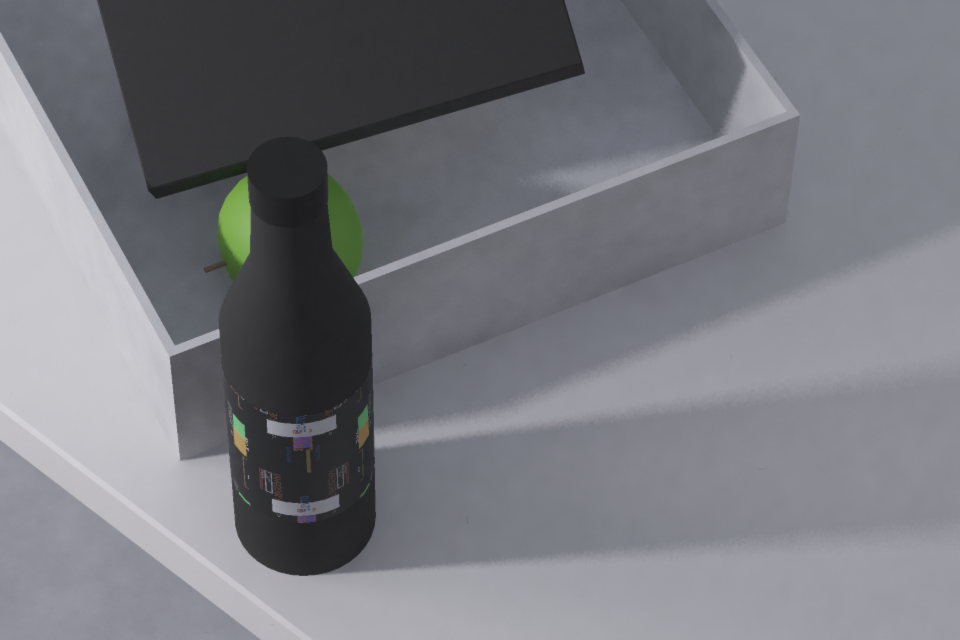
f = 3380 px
the depth at point (598, 416) (feet)?
5 feet
Quick one: depth of the bottle at pixel (297, 375) (feet)?
4 feet
How much distance separates the camera from point (315, 515) (feet)?
5 feet
